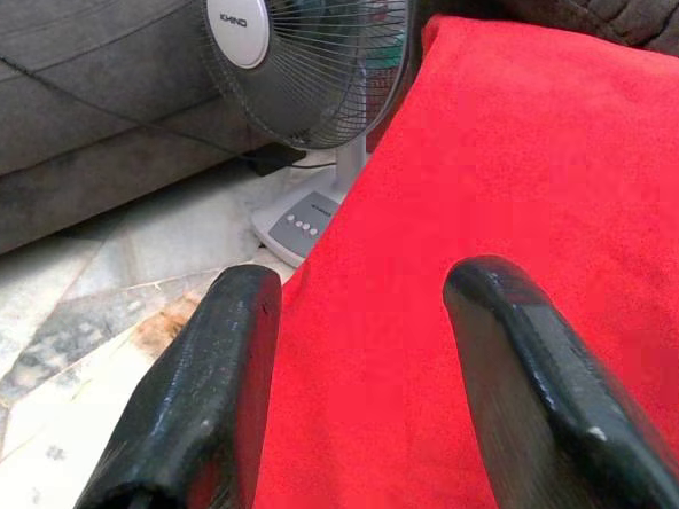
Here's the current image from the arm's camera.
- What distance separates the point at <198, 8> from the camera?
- 541 millimetres
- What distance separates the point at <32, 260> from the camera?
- 800 millimetres
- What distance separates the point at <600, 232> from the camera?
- 244 millimetres
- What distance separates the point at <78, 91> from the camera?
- 606 millimetres
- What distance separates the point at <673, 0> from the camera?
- 262 millimetres
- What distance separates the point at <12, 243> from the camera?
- 703 millimetres
